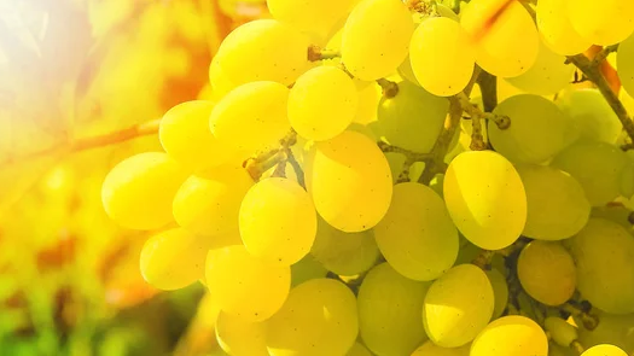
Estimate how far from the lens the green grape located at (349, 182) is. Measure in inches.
9.2 inches.
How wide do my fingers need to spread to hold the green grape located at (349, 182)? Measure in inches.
0.7 inches.
